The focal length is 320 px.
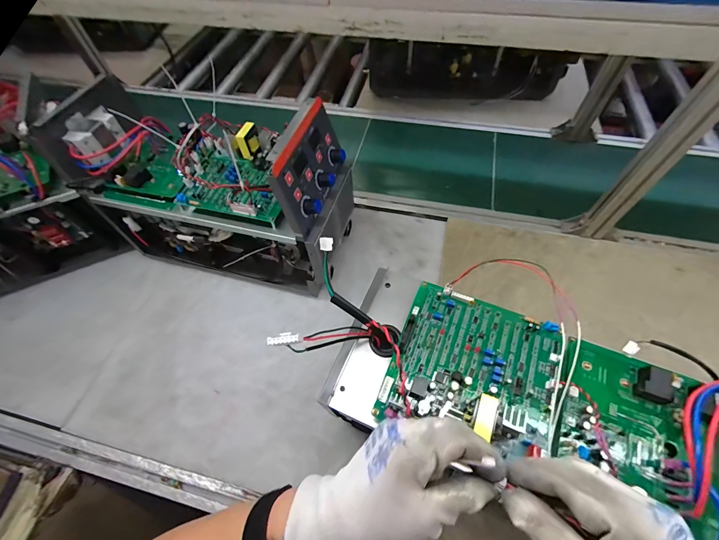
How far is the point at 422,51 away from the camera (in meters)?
0.992

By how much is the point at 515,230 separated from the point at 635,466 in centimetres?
49.6

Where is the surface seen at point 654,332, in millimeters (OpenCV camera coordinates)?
(538, 113, 587)

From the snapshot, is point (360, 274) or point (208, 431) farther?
point (360, 274)

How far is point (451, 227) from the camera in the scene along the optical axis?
0.729 metres

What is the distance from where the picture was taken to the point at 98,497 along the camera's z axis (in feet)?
1.784

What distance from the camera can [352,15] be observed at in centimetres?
50.7

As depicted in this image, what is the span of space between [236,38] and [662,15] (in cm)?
123.4

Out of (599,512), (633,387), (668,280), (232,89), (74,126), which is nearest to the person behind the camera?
(599,512)

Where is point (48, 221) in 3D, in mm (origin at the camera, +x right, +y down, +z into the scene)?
(-548, -85, 565)

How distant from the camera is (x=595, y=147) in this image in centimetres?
85.2

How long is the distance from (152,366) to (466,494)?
57.8 cm

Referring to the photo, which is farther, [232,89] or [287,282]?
[232,89]

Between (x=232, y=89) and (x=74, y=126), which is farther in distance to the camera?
(x=232, y=89)

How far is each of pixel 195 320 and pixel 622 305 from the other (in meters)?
0.835

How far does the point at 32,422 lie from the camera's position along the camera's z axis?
53.2cm

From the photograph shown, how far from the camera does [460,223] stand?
0.731 m

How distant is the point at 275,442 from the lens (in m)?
0.526

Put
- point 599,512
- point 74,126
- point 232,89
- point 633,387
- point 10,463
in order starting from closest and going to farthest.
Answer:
point 599,512 < point 633,387 < point 10,463 < point 74,126 < point 232,89

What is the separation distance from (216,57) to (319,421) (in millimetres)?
1263

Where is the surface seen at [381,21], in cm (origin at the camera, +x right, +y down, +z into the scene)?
(3.4, -38.8, 50.3)

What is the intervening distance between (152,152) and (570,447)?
2.577 feet

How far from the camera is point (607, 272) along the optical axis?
2.172 feet
